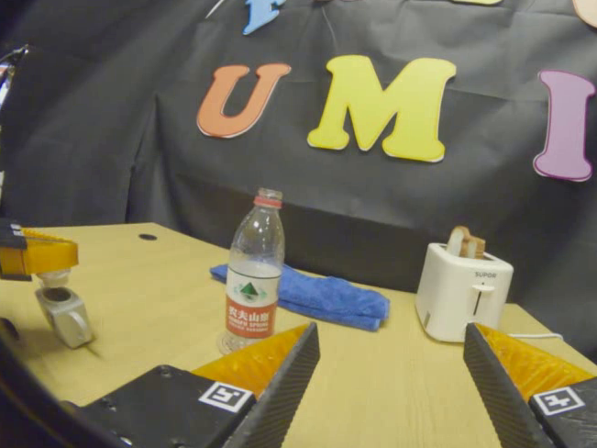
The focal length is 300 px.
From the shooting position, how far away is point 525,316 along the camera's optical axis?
49.6cm

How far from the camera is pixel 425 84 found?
59.9 centimetres

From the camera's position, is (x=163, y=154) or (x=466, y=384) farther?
(x=163, y=154)

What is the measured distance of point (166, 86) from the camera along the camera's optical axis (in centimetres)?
108.2

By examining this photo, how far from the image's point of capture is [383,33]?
661 mm

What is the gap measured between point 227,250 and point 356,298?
0.460m

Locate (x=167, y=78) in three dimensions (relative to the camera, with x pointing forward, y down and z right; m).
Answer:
(1.075, -0.676, -0.657)

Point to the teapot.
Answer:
(65, 312)

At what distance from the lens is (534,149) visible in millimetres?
460

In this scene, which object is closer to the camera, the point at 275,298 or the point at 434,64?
the point at 275,298

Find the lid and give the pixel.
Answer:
[52,276]

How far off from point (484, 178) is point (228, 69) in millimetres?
971

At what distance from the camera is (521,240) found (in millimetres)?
520

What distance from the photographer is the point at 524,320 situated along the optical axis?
475mm

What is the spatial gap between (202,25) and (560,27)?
1.470 m

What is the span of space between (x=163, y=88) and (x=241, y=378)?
1.362m

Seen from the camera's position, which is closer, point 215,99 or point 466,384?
point 466,384

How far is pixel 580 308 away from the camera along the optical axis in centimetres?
42.5

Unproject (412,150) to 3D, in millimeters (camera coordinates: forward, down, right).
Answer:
(624, -195, 258)
